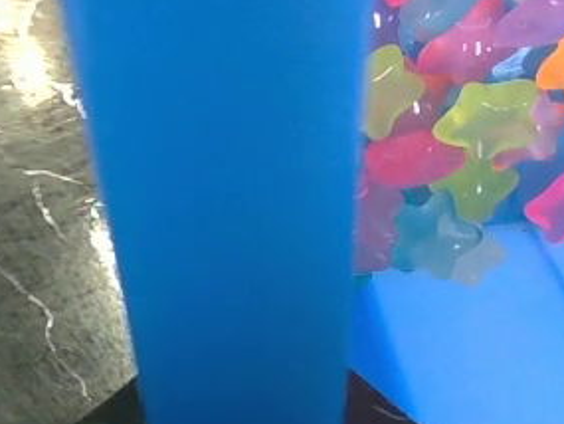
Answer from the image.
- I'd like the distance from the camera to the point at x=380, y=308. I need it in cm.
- 17.1 cm
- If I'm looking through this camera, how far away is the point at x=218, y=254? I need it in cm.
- 4.0 cm
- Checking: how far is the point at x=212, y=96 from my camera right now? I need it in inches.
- 1.4 in
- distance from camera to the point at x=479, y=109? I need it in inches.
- 6.4 in
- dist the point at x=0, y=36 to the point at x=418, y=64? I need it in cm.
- 11.1 cm
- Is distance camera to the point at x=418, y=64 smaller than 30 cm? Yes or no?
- yes
